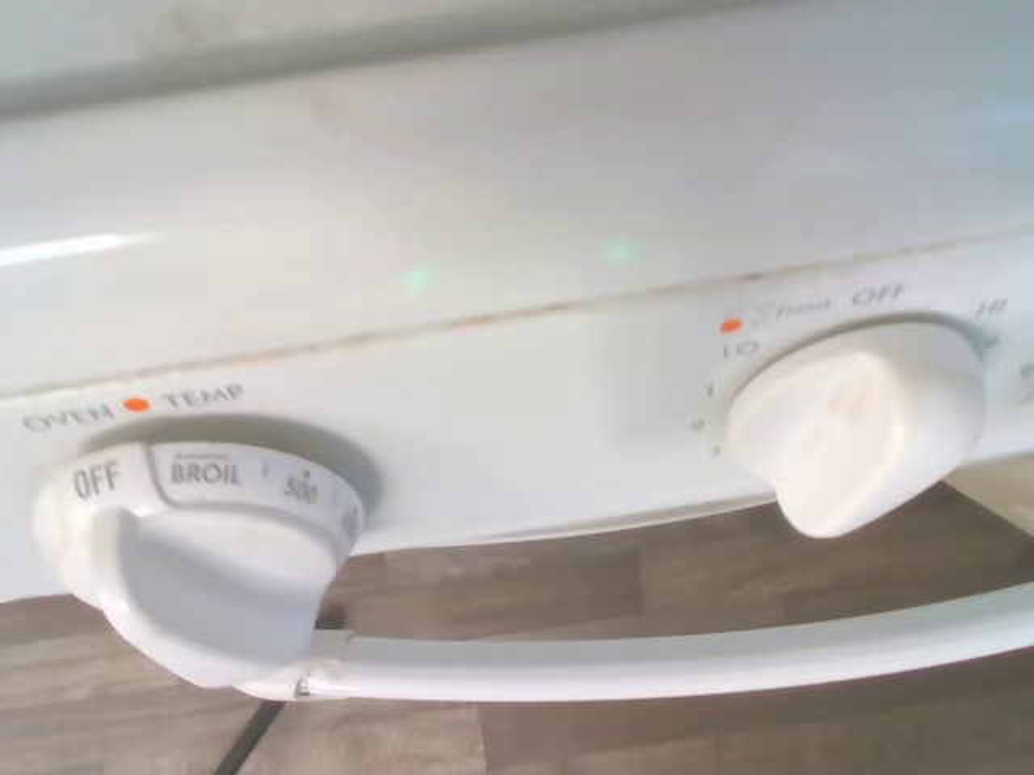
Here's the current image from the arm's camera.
1. Is the oven knob located at 188,559's width bigger than 0.096 m?
A: No
B: Yes
A
2. Looking at the picture, what's the actual width of the burner knob located at 852,423?
A: 0.013 m
B: 0.025 m
C: 0.050 m
C
3. Looking at this picture, how long is the oven knob located at 188,559?
A: 0.198 m
B: 0.055 m
C: 0.129 m
D: 0.084 m
B
